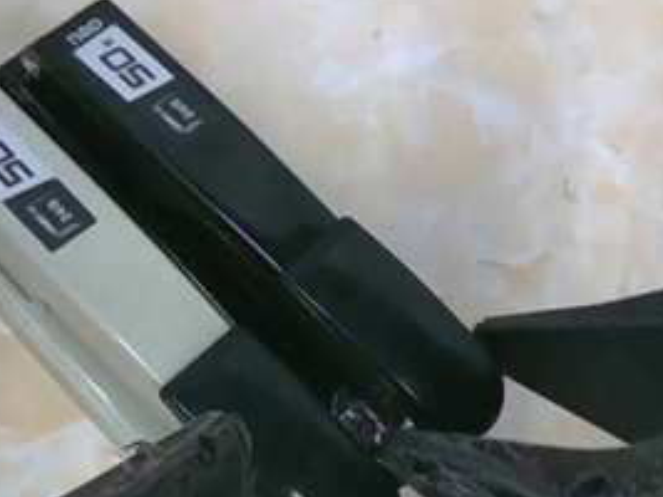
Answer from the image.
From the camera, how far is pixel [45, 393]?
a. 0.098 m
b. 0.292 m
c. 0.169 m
b.
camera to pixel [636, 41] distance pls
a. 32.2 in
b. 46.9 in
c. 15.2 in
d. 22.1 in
c.
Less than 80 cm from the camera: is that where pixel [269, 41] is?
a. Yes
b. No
a.
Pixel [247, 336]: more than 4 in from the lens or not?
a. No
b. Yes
b.
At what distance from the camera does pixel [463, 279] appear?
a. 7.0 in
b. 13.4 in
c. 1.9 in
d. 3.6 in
b.
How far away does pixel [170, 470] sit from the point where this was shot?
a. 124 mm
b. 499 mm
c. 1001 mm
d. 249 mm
a.
